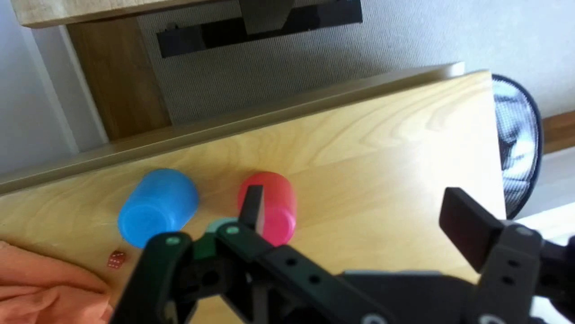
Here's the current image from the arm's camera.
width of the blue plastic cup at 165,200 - 6 cm.
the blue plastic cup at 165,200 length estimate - 10 cm.
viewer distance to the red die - 41 cm.
